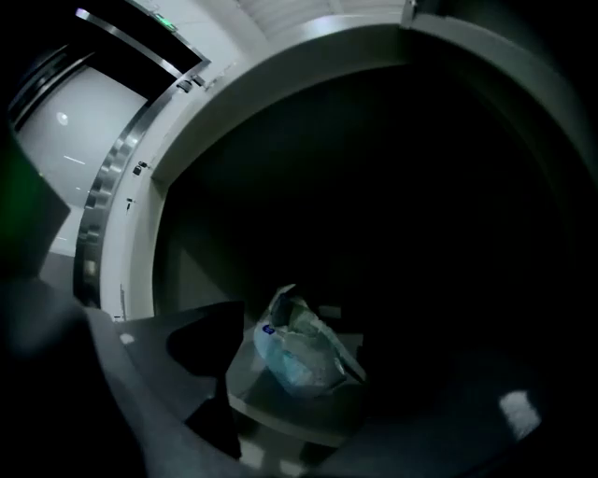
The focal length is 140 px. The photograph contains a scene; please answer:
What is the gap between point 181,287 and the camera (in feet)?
0.44

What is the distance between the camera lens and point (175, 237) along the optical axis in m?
0.14

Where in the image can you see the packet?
[299,356]
